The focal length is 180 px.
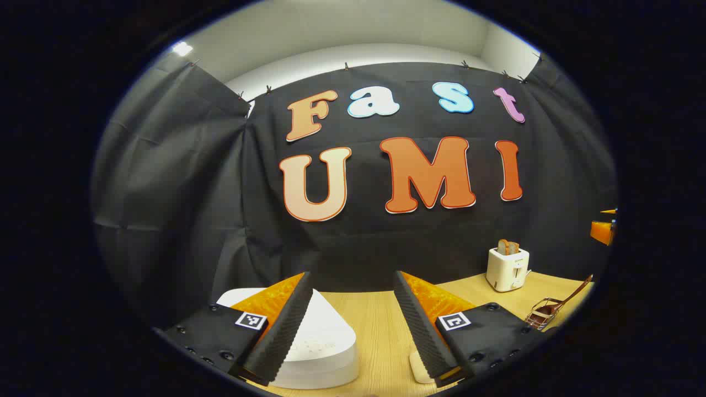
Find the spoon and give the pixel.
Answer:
[573,292]

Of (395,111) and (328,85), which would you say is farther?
(328,85)

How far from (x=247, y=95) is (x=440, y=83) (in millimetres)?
1535

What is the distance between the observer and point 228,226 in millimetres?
699

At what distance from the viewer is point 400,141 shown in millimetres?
672

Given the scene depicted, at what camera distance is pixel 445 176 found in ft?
2.052

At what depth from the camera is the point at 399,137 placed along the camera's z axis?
2.238 feet

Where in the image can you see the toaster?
[507,269]

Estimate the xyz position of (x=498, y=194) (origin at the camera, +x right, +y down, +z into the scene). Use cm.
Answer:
(65.6, -3.0, 59.4)

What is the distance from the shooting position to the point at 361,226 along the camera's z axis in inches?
26.82

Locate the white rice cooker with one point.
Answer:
[316, 344]

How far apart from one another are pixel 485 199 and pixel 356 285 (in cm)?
70.9

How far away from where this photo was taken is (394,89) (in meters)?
0.752

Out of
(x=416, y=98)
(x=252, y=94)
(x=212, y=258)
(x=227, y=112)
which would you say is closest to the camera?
(x=212, y=258)

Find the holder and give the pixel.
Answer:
(543,314)

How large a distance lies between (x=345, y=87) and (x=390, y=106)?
33.6 cm

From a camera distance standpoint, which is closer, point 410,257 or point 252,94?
point 410,257

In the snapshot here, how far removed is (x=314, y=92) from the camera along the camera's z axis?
0.892 m

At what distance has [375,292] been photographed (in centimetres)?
68.0

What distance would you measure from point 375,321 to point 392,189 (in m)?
0.548

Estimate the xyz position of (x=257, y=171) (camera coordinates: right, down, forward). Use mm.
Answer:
(-540, -192, 892)
